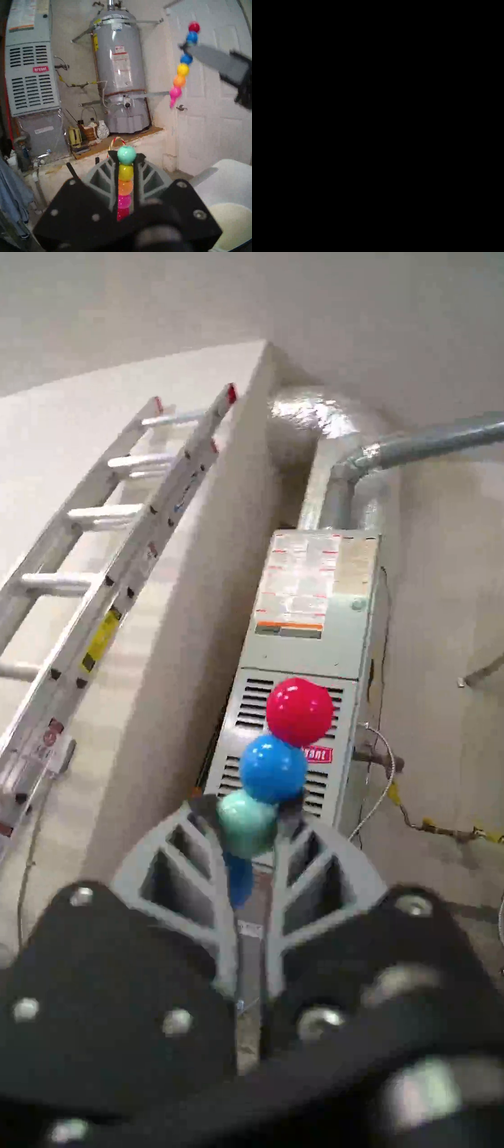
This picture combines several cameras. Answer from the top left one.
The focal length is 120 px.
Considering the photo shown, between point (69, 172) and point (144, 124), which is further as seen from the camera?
point (144, 124)

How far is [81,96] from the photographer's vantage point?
1704 mm

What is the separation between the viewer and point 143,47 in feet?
5.143

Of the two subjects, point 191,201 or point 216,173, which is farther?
point 216,173

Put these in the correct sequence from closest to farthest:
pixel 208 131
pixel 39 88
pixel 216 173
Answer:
pixel 216 173 < pixel 39 88 < pixel 208 131

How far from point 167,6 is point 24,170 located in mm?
2172

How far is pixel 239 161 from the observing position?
3.140 feet

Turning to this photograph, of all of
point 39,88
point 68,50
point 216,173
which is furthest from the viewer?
point 68,50

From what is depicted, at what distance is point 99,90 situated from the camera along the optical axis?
4.747ft

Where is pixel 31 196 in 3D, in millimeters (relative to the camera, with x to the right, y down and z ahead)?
(-571, 429, 637)

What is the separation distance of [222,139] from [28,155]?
1.773 m

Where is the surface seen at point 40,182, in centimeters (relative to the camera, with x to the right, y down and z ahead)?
(-66.9, 44.2, 87.1)

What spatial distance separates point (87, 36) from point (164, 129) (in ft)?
5.628

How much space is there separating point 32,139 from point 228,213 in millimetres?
1287

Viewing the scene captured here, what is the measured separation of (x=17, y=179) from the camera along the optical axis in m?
0.598

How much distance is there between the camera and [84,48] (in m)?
1.631

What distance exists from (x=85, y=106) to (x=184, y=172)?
63.36 inches

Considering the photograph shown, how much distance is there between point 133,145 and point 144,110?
0.475m

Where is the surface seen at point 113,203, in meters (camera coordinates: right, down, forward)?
(-0.007, 0.044, 0.067)

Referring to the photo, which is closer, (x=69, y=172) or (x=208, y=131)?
(x=69, y=172)

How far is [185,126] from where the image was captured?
1.396 metres

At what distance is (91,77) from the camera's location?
1752mm

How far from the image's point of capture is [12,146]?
40.45 inches
